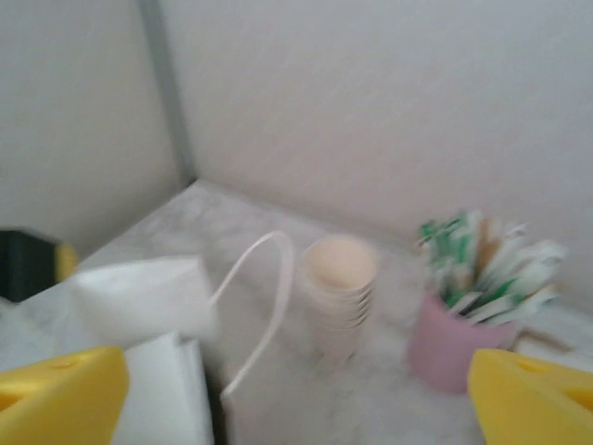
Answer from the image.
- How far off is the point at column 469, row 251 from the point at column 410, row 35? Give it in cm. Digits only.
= 32.1
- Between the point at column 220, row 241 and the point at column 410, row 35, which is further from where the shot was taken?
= point at column 220, row 241
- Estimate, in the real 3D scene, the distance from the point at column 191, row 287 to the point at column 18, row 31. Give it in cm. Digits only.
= 53.7
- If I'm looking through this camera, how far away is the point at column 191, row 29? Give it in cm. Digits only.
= 71.7
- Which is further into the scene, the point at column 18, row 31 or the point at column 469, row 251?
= point at column 18, row 31
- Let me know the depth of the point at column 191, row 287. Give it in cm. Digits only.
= 34.7
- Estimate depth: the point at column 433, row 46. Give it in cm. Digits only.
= 51.1
